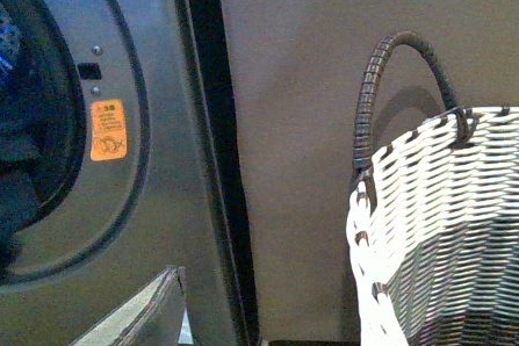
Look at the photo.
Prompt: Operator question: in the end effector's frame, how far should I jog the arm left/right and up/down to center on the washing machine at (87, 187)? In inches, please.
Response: 9.8 in to the left, then 7.0 in down.

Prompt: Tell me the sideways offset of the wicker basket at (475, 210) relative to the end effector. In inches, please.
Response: 5.6 in to the right.

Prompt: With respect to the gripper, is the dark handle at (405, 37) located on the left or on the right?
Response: Right.

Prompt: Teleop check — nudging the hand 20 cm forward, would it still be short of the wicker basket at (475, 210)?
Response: Yes.

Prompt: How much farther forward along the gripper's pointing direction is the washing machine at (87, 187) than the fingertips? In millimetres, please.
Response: 317 mm.

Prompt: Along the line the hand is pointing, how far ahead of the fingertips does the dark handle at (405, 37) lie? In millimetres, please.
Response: 258 mm.

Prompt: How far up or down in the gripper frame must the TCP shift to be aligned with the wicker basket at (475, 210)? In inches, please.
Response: 7.7 in down.

